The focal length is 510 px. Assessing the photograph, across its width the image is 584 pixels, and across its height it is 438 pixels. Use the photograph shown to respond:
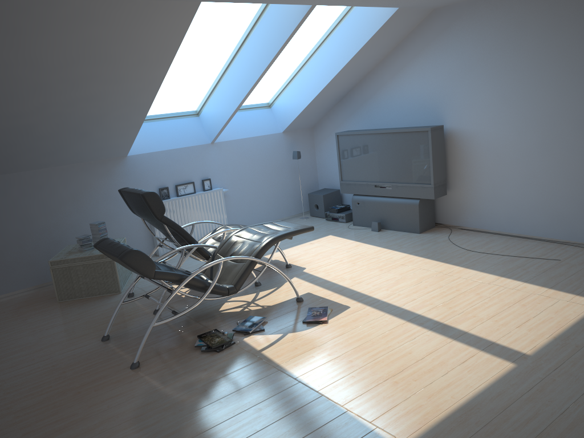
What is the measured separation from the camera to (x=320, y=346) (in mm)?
4099

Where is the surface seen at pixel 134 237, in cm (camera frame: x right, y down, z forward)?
(-226, 27, 727)

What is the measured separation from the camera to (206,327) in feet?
15.5

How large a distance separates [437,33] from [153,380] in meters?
5.46

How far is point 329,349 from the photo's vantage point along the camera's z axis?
13.2 ft

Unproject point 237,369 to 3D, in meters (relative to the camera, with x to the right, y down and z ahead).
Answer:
(-0.42, 1.16, 3.89)

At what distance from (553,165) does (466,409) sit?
3789 mm

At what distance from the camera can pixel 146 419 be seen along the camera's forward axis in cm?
337

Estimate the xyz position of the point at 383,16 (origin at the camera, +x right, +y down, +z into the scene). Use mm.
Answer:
(1160, -2562, 6410)

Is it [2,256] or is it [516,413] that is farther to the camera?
[2,256]

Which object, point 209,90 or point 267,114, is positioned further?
point 267,114

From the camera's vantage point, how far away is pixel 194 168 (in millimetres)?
7723

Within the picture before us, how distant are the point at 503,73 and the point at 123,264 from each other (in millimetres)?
4826

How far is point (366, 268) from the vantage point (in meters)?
5.83

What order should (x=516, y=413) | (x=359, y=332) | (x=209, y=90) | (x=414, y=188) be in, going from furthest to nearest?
1. (x=209, y=90)
2. (x=414, y=188)
3. (x=359, y=332)
4. (x=516, y=413)

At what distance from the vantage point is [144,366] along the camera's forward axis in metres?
4.10

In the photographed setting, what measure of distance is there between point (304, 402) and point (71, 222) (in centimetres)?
467

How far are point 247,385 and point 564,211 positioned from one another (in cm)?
430

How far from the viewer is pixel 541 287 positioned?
187 inches

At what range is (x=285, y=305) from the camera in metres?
5.04

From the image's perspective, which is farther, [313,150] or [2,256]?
[313,150]

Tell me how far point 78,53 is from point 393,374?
3881 mm

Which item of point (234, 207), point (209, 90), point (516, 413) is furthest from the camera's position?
point (234, 207)
